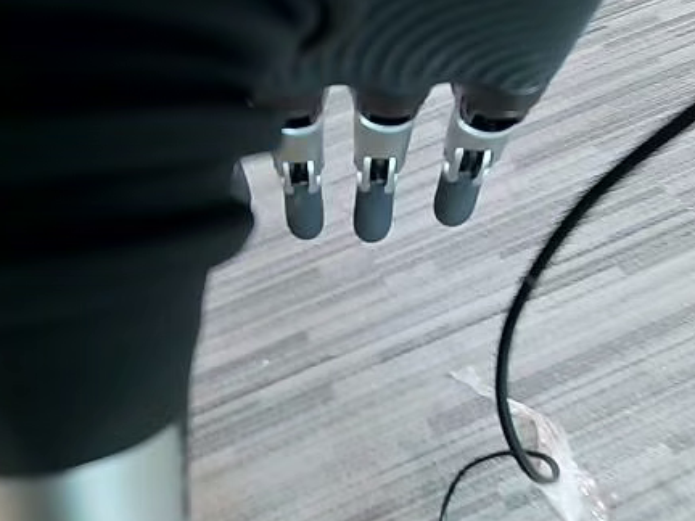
Quick one: depth of the point at column 578, row 298 (cm)? -> Maybe 77.4 cm.
Quick one: depth of the point at column 332, row 4 (cm)? -> Maybe 7.1 cm.
Quick one: depth of the point at column 649, row 258 (cm)? -> Maybe 79.7 cm.
Quick one: depth of the point at column 607, row 349 (cm)? -> Maybe 72.8 cm.
